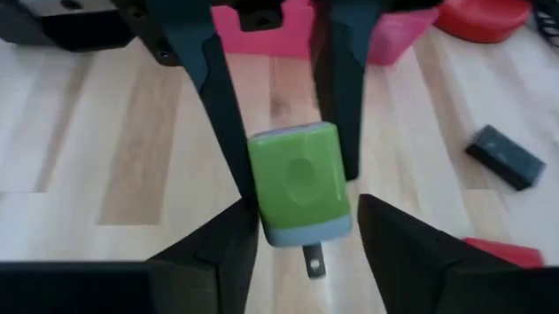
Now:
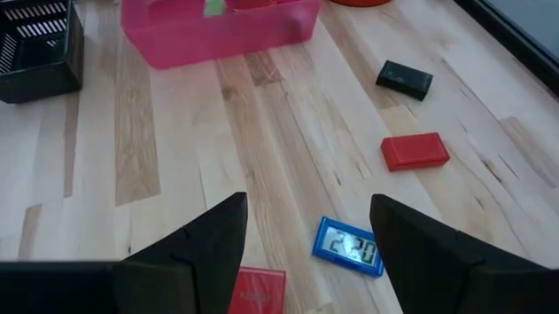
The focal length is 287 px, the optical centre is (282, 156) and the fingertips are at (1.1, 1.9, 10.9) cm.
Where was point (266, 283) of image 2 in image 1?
out of view
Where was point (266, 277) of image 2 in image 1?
out of view
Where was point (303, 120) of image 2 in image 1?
[363, 176]
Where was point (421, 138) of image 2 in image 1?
[516, 252]
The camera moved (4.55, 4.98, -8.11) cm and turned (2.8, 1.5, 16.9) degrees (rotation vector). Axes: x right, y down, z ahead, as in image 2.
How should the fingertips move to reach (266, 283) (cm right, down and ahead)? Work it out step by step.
Same point in image 1: out of view, so can't triangulate
Estimated depth ≈ 22.4 cm
Right of the camera = (x - centre x) * depth / focal length = (266 - 282) * 22.4 / 287 = -1.2 cm
Down from the camera = (y - centre y) * depth / focal length = (283 - 156) * 22.4 / 287 = 9.9 cm
From the fingertips = (right, down, depth) - fingertips = (-1.2, 9.9, 22.4) - (1.1, 1.9, 10.9) = (-2.3, 8.0, 11.5) cm
If I closed now, would that point be between the fingertips? no
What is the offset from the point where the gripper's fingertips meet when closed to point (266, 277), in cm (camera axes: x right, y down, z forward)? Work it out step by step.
Same point in image 1: out of view, so can't triangulate
Estimated depth ≈ 22.6 cm
Right of the camera = (x - centre x) * depth / focal length = (266 - 282) * 22.6 / 287 = -1.3 cm
Down from the camera = (y - centre y) * depth / focal length = (277 - 156) * 22.6 / 287 = 9.5 cm
From the fingertips = (right, down, depth) - fingertips = (-1.3, 9.5, 22.6) - (1.1, 1.9, 10.9) = (-2.4, 7.6, 11.7) cm
If I closed now, would that point be between the fingertips? no
